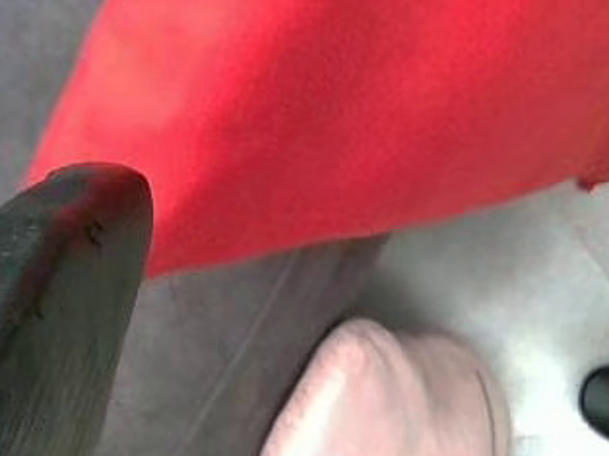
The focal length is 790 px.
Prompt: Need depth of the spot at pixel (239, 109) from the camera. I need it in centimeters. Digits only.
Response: 16.6

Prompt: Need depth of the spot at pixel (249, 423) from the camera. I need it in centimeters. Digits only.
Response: 42.7

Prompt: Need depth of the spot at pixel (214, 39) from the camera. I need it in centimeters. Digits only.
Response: 15.9

